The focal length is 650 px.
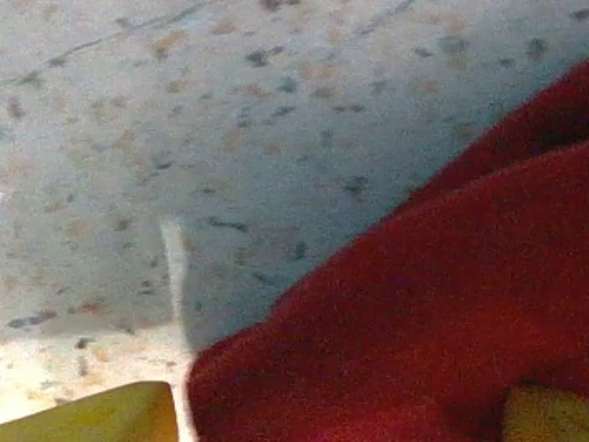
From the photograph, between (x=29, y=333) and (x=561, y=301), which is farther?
(x=29, y=333)

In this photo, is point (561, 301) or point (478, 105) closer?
point (561, 301)

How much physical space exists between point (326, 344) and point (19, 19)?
6.3 cm

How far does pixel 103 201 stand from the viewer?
0.10 metres

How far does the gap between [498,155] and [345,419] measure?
0.04 meters

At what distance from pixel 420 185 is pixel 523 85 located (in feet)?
0.08

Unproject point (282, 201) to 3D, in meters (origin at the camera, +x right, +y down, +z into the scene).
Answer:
(-0.002, -0.003, 0.104)

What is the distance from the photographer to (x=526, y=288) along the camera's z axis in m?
0.08

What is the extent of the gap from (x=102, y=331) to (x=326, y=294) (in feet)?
0.13

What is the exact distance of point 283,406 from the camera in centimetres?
9.0

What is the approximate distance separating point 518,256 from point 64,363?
7.3 cm

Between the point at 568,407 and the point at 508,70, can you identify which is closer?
the point at 568,407

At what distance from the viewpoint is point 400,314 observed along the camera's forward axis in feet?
0.28

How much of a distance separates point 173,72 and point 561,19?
62mm

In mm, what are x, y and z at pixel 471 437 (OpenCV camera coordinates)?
(25, 31, 93)

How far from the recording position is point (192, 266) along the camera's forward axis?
10.6cm

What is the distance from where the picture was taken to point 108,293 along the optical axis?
10.5 centimetres

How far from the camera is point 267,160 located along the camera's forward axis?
102 mm

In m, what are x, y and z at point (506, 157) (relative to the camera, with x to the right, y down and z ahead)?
(0.032, -0.010, 0.096)

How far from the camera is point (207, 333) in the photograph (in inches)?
4.31

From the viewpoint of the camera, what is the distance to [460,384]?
8.8cm
